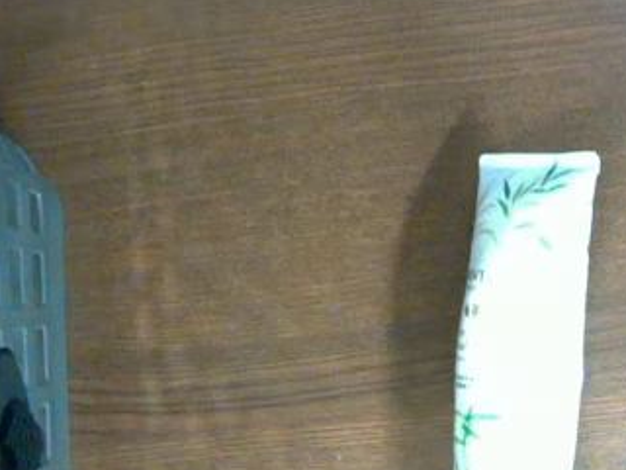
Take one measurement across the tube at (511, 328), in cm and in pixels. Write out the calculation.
Physical size ≈ 5.7 cm
Endpoints: (461, 324), (584, 334)
Apparent size = sqrt((584 - 461)^2 + (334 - 324)^2) = 123 px
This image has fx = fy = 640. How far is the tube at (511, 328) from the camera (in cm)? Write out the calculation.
Depth = focal length * physical size / apparent size = 640 * 5.7 / 123 = 29.7 cm
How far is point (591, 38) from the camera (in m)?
0.367
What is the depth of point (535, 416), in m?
0.287
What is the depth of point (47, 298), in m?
0.341
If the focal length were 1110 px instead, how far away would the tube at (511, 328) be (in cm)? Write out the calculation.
Depth = focal length * physical size / apparent size = 1110 * 5.7 / 123 = 51.4 cm
